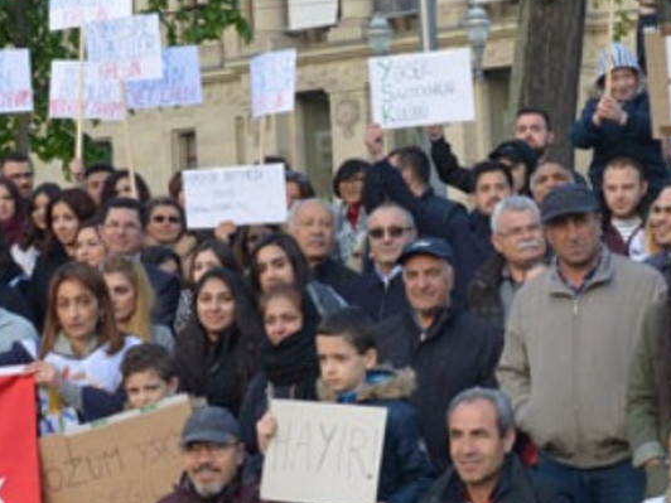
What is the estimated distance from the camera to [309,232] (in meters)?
11.7

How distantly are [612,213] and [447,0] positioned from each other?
4289 cm

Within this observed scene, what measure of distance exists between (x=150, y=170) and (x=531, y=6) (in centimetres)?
4433

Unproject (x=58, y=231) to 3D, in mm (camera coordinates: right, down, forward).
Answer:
(-1541, -113, 13343)

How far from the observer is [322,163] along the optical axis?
5874cm

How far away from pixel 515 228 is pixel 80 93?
7.39m

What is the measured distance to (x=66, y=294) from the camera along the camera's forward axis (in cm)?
1016

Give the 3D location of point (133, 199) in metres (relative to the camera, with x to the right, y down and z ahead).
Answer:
(-1.09, -0.28, 12.90)

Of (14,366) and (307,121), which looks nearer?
(14,366)

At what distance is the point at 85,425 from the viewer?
9.89 metres

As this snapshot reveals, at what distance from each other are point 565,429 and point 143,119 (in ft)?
181

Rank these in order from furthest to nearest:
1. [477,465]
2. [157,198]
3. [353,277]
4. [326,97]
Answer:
1. [326,97]
2. [157,198]
3. [353,277]
4. [477,465]

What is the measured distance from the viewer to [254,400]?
9717mm

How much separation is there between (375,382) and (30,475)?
161 centimetres

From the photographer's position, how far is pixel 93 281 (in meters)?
10.2

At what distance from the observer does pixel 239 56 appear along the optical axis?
198 feet

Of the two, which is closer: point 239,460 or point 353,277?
point 239,460

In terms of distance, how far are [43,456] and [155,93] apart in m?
9.25

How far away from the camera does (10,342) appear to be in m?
10.4

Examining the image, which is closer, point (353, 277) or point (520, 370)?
point (520, 370)

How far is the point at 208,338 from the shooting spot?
10289 millimetres

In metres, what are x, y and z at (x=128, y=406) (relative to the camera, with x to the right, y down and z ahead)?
(-0.86, 0.65, 9.97)

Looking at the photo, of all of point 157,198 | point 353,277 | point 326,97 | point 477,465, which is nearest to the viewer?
point 477,465
